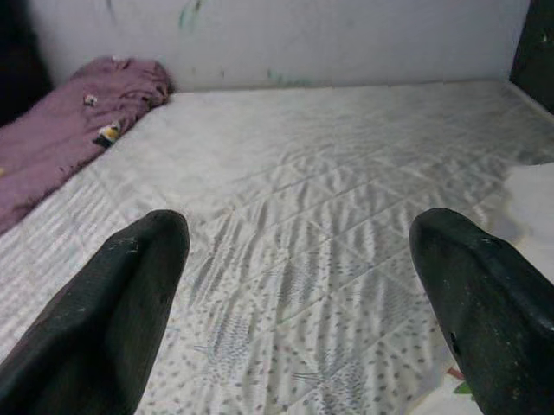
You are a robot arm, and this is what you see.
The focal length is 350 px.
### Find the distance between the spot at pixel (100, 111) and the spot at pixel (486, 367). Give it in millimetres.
1320 mm.

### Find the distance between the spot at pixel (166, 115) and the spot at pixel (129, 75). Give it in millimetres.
256 mm.

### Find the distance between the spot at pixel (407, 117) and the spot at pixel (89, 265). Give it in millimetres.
1055 mm.

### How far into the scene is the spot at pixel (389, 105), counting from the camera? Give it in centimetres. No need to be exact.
109 cm.

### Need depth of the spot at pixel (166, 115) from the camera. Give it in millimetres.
1195 mm.

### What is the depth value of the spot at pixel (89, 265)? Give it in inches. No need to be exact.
3 in.

